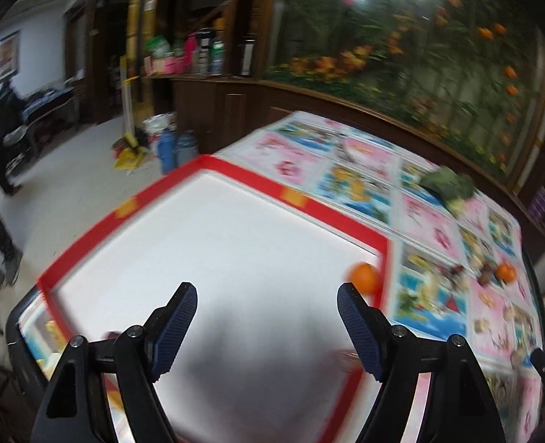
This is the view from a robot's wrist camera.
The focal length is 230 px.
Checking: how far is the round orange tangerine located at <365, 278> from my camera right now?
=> 17.8 cm.
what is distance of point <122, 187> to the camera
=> 135.9 cm.
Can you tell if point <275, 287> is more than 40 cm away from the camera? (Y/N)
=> N.
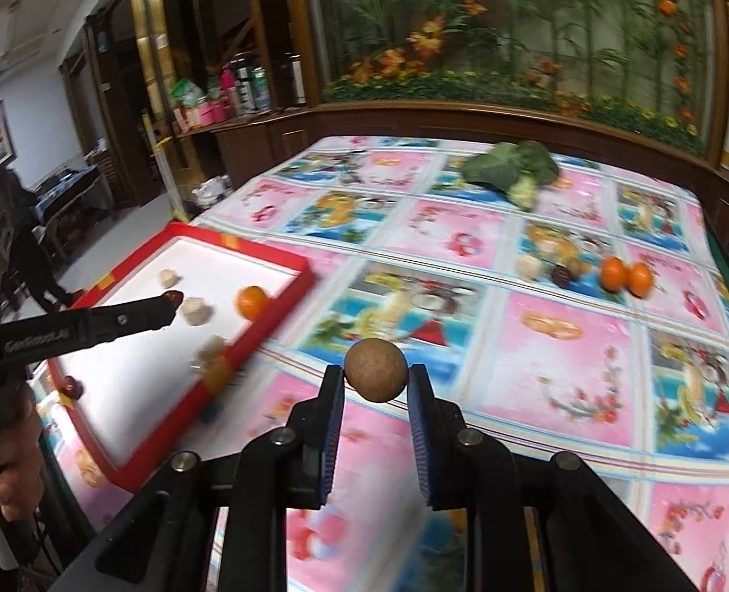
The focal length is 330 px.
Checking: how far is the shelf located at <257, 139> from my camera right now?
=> 134.6 cm.
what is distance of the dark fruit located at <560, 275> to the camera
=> 25.1 cm.
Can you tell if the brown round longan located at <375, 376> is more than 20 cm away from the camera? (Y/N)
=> N.
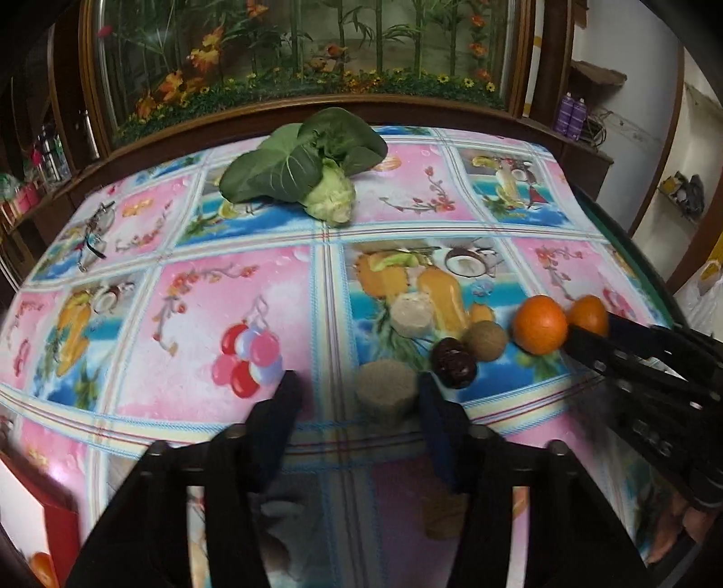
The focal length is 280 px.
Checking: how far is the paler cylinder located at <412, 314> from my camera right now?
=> 13.3 cm.
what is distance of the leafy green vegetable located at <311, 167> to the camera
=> 17.4 cm.
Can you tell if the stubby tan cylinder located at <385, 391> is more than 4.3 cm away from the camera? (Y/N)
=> Y.
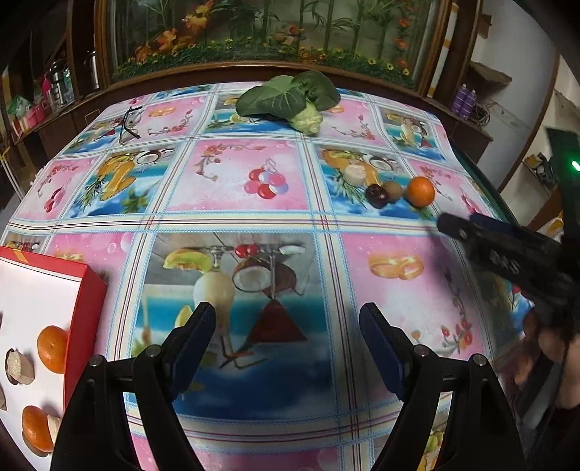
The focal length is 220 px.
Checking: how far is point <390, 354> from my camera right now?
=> 7.2 cm.
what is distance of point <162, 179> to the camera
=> 18.5 cm.
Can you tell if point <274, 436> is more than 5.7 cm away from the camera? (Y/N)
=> Y.
